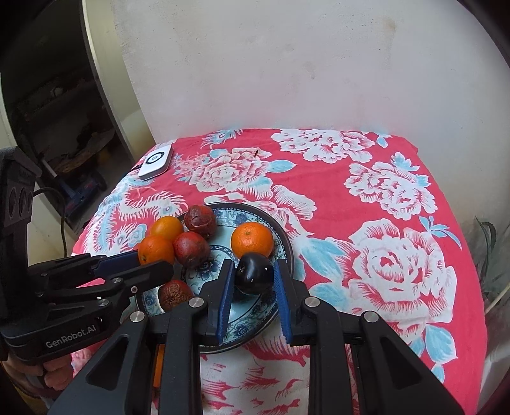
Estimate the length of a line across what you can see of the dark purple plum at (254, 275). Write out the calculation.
True size ≈ 2.8 cm
Edge pixels: (252, 294), (257, 252)
Size in pixels = √((257 − 252)² + (294 − 252)²) = 42 px
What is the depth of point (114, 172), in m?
1.638
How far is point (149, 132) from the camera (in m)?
1.294
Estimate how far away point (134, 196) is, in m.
0.282
